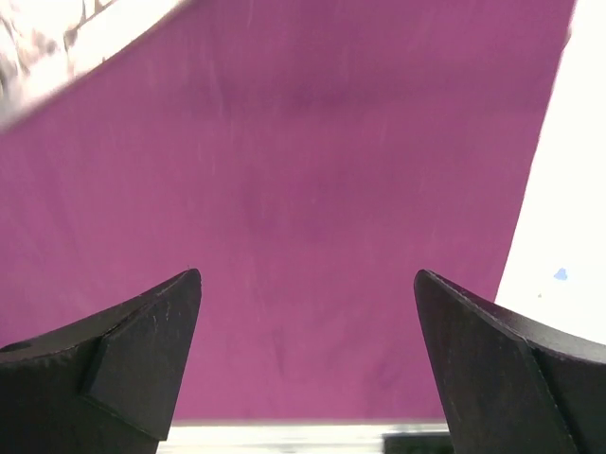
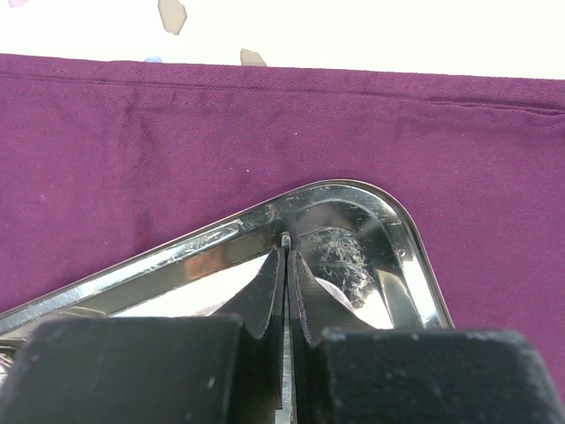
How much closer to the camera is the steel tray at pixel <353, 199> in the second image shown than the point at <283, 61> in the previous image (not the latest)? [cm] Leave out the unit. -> 6.2
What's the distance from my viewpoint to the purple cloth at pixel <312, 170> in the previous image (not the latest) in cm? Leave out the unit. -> 23.6
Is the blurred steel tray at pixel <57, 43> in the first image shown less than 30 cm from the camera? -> yes
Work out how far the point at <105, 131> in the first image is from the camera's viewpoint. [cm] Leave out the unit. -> 22.7
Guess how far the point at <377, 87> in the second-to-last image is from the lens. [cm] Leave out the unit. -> 20.7
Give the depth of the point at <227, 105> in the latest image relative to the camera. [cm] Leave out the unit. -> 14.0
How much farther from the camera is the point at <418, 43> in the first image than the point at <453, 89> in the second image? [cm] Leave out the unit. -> 6.1
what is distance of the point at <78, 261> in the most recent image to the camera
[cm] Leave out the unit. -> 15.8
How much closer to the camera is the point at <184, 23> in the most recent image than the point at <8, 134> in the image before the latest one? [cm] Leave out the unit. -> 9.4
